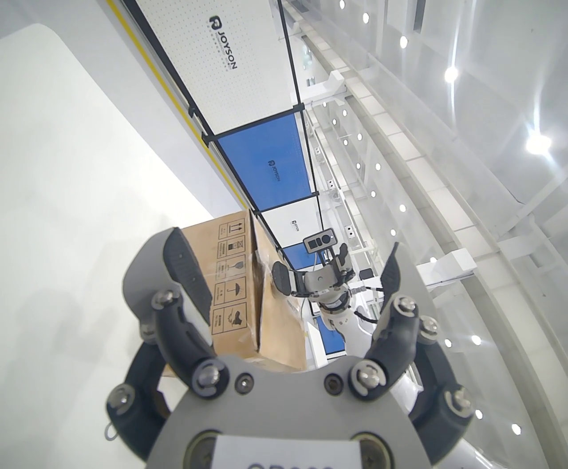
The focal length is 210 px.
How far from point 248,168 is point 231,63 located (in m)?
1.203

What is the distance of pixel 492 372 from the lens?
449.4 cm

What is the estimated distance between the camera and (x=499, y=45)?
3.451 m

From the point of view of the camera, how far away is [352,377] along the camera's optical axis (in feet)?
0.191

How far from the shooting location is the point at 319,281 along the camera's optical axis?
0.367 meters

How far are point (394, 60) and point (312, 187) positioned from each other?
550.2 centimetres

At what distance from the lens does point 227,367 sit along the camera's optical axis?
0.063 metres

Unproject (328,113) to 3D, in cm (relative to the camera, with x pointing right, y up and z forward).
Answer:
(152.2, 469.2, 805.8)

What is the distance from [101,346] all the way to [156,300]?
0.251 meters

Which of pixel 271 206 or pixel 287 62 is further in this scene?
pixel 271 206

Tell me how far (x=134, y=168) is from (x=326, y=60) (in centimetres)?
872.8

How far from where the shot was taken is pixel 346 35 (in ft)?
21.940

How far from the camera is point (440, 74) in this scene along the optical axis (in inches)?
184.98

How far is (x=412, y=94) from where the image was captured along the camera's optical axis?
18.128 feet

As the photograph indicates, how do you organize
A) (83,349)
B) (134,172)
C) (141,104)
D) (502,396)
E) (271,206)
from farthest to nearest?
1. (502,396)
2. (271,206)
3. (141,104)
4. (134,172)
5. (83,349)

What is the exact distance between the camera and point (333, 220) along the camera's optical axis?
7218mm

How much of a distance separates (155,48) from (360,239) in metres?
6.823

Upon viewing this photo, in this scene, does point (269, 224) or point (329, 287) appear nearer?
point (329, 287)

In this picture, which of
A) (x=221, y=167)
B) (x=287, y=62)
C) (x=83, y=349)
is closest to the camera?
(x=83, y=349)

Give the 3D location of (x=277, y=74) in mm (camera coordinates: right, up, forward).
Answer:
(-112, 1541, 1982)

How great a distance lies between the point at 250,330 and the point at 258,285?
7.4 centimetres

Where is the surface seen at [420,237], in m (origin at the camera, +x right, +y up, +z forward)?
(3.785, -0.084, 6.063)
